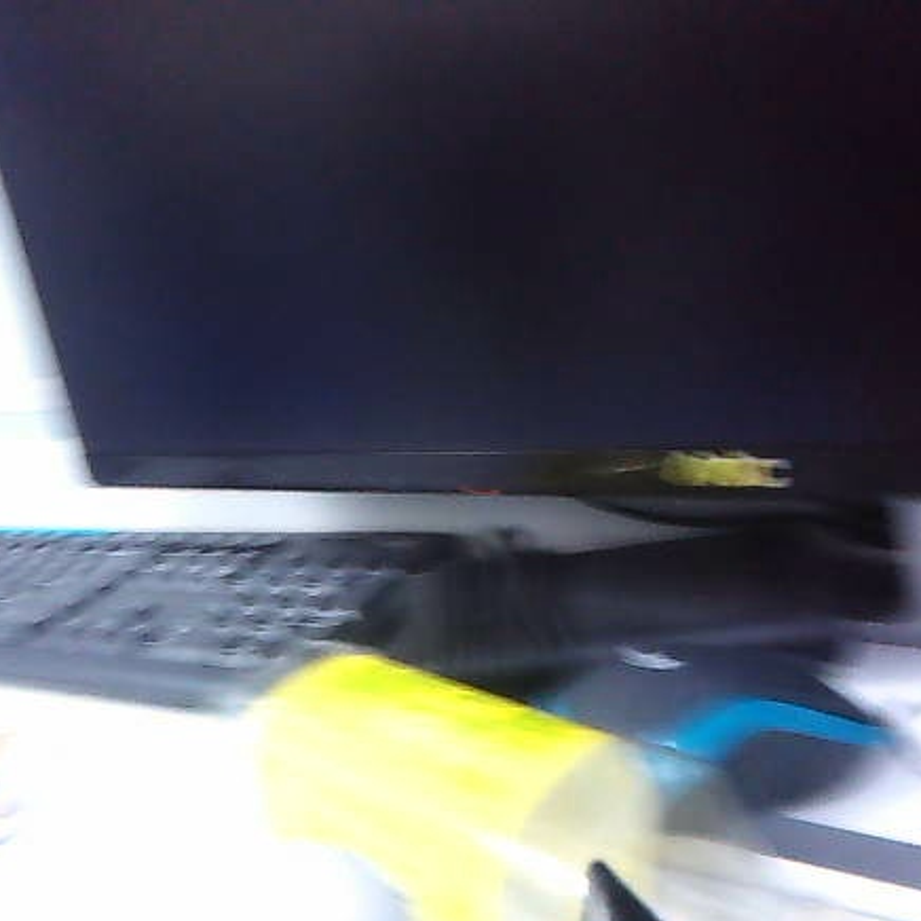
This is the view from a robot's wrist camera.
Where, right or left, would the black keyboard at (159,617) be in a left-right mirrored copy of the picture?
Right
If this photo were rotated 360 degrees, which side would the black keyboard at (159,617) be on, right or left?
Left
